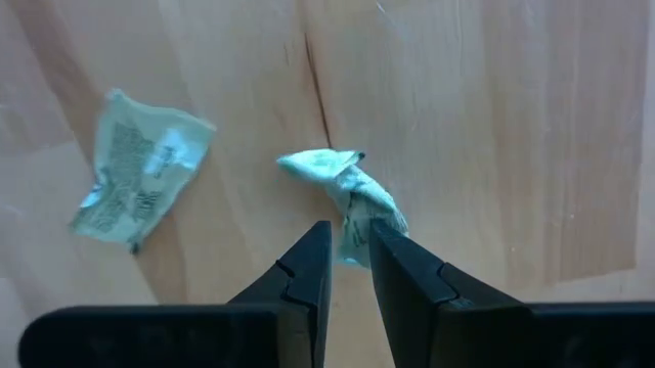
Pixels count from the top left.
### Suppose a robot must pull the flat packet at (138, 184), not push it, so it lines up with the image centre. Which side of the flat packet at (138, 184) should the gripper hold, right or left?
Right.

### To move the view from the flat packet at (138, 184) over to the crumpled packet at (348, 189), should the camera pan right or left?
Right.

